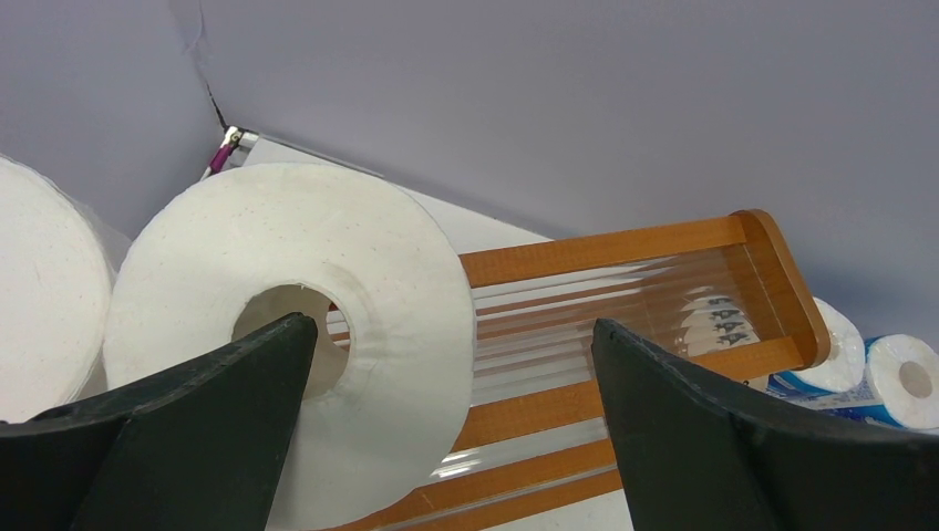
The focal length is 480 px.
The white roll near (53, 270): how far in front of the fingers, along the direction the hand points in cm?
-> 0.6 centimeters
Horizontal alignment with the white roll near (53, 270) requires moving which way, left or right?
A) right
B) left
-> B
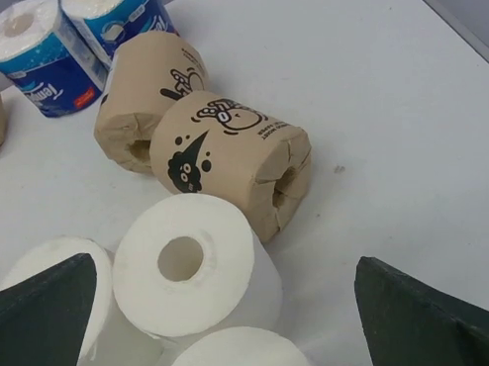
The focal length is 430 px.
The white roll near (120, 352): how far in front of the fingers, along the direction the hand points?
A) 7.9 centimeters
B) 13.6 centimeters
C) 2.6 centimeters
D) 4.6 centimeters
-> D
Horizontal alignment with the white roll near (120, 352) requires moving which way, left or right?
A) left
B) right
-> A
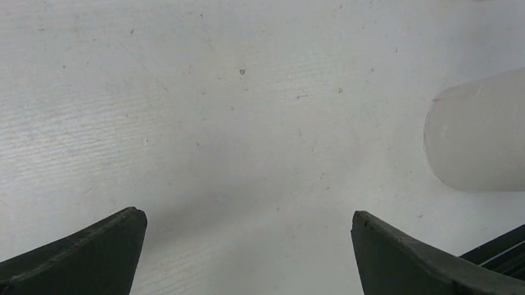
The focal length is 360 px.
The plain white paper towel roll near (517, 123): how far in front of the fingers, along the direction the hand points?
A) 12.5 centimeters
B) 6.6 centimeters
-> A
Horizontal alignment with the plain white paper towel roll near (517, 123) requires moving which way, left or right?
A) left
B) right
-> B
